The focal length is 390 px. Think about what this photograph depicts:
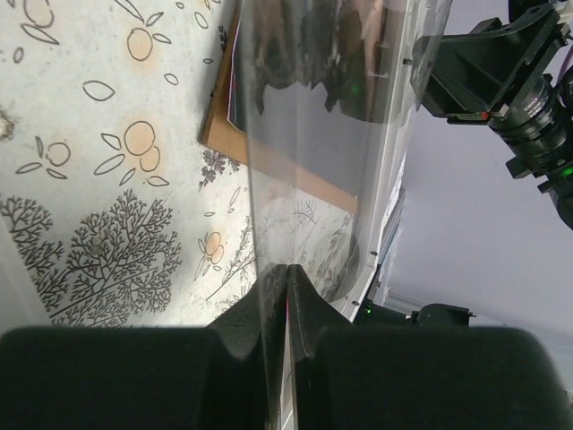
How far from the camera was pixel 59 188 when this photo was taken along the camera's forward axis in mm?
89

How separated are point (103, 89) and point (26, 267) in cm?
4.5

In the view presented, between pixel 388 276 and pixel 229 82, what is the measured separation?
0.763 m

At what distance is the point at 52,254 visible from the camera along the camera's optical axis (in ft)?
0.299

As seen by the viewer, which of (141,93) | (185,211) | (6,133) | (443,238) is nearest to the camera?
(6,133)

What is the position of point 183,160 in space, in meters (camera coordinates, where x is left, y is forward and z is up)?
(0.034, 0.126, 0.018)

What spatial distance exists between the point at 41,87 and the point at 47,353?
68 millimetres

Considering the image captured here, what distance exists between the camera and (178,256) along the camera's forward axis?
137mm

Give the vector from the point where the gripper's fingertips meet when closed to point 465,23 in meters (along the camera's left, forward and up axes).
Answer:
(-0.269, 0.423, 0.307)

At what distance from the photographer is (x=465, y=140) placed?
66.6 centimetres

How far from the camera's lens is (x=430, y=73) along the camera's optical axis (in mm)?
313

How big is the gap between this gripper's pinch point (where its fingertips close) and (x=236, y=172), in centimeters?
4.4

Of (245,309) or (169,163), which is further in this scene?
(169,163)

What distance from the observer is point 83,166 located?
9.3 centimetres

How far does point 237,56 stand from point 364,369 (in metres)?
0.125

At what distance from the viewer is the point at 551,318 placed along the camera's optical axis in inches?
30.56

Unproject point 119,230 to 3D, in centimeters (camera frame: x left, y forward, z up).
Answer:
(4.7, 10.8, -0.4)

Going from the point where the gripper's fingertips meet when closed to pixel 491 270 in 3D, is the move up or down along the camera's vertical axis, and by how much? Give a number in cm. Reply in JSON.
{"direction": "down", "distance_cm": 9.3}

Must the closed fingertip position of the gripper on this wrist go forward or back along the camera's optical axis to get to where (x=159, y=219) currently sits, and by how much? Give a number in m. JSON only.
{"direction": "back", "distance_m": 0.026}

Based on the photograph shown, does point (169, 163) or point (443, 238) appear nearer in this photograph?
point (169, 163)

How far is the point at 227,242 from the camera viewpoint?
16.6 centimetres

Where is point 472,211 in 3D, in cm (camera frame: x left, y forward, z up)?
(-35.7, 73.2, 0.6)

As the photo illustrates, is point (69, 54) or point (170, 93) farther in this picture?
point (170, 93)

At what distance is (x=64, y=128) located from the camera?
0.087 m

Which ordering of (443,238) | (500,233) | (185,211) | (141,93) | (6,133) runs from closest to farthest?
1. (6,133)
2. (141,93)
3. (185,211)
4. (500,233)
5. (443,238)

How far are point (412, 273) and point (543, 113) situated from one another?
22.83 inches

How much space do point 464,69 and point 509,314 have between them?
698mm
